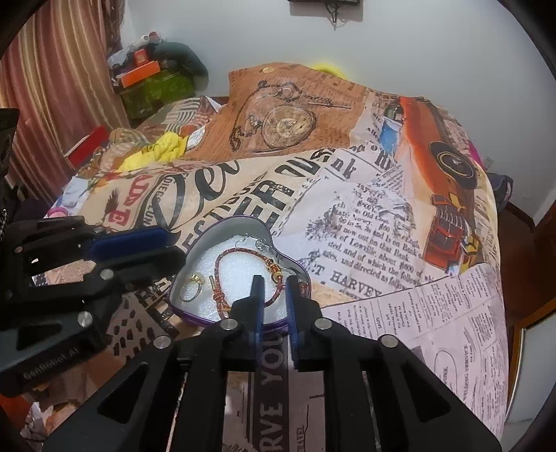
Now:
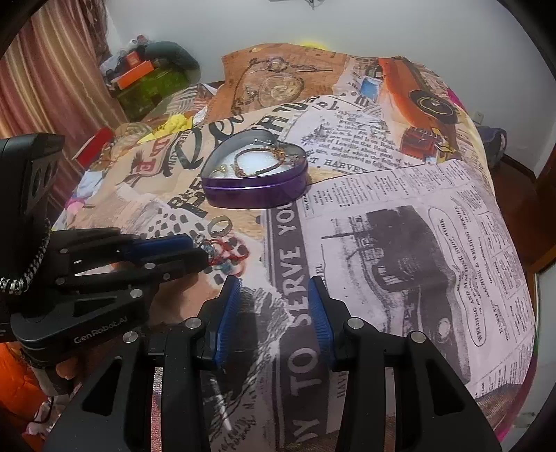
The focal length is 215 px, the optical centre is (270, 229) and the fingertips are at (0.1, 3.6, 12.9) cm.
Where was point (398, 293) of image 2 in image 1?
out of view
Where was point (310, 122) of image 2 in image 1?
[321, 199]
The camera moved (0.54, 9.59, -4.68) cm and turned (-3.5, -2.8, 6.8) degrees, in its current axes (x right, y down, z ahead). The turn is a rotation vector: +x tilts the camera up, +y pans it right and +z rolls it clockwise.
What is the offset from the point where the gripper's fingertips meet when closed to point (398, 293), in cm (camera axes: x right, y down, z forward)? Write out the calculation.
Match in image 1: out of view, so can't triangulate
Estimated depth ~ 11.9 cm
Right of the camera ~ 8.4 cm
Down from the camera ~ 4.2 cm
From the fingertips = (right, down, depth) - fingertips = (8.4, 4.2, 11.9) - (0.1, 3.6, 12.9) = (8.3, 0.6, -1.0) cm
Between the fingers? no
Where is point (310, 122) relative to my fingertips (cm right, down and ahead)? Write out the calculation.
Match in image 1: (321, 199)
Lens distortion: too large to triangulate
Estimated depth ~ 26.9 cm
Right of the camera ~ 5.5 cm
Down from the camera ~ -15.0 cm
From the fingertips = (right, down, depth) - fingertips = (5.5, -15.0, 26.9) - (0.1, 3.6, 12.9) = (5.4, -18.6, 14.0) cm
Between the fingers? no
